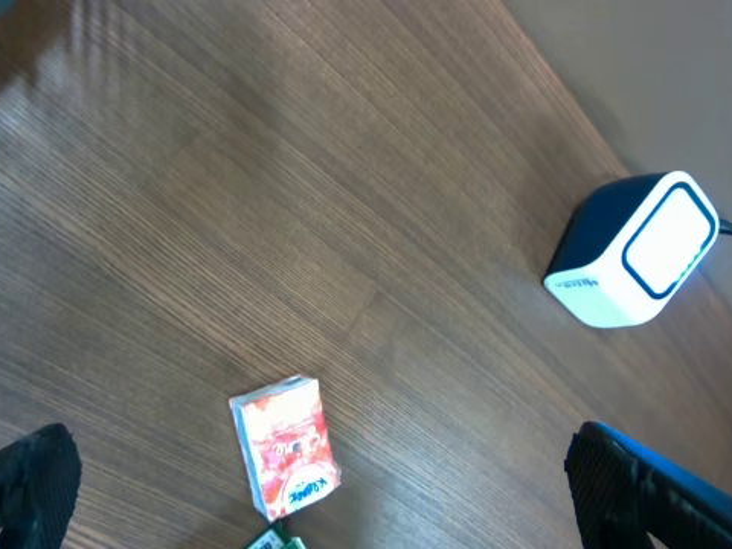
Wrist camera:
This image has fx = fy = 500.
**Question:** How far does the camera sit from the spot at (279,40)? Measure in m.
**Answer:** 0.331 meters

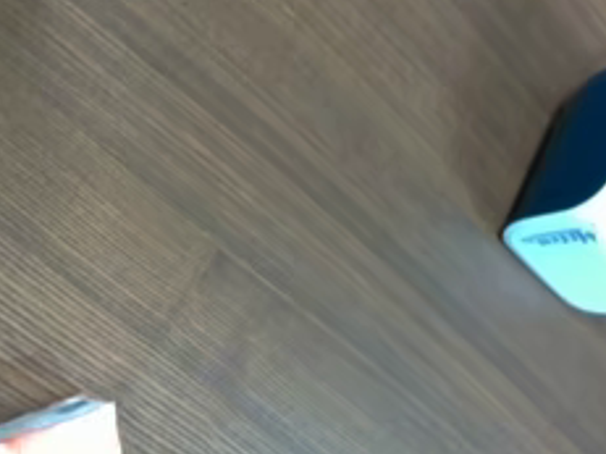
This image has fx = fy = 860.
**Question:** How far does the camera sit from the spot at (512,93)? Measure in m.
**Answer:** 0.483 meters

